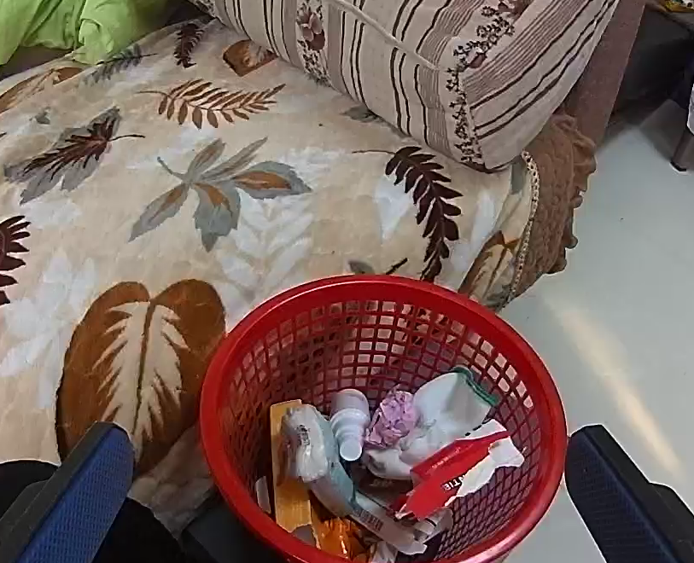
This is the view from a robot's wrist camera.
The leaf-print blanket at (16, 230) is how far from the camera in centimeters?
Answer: 38 centimeters
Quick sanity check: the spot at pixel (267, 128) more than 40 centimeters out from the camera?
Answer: Yep
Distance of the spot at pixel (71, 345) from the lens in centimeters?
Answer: 30 centimeters
